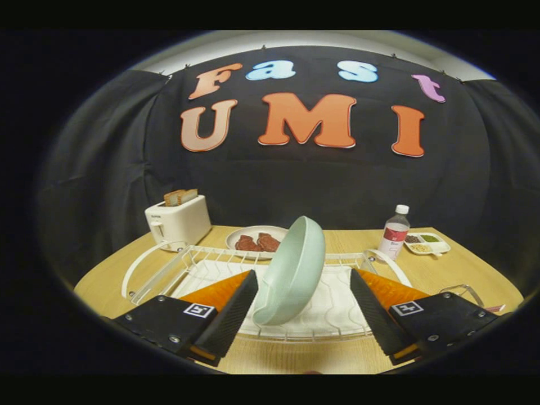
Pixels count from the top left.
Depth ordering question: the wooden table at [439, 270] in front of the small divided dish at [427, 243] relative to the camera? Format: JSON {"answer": true}
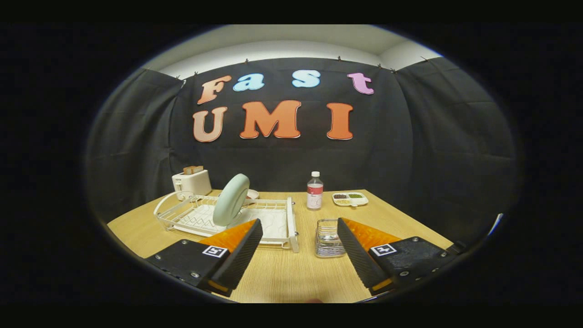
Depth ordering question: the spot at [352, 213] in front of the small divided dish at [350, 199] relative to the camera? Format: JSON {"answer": true}
